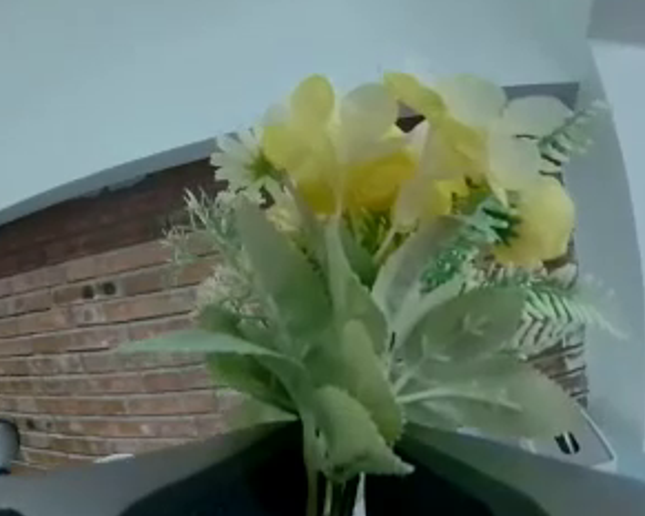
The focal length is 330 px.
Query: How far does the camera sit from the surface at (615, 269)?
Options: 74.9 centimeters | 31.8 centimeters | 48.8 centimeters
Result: 48.8 centimeters
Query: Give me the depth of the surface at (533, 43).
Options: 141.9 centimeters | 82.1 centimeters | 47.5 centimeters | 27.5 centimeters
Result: 47.5 centimeters
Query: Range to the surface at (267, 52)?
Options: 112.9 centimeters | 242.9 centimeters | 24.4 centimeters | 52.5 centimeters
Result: 52.5 centimeters
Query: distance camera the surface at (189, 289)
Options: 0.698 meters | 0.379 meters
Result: 0.698 meters
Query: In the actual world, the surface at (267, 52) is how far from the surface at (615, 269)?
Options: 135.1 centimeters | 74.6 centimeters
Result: 74.6 centimeters
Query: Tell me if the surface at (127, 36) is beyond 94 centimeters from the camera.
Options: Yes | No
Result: No
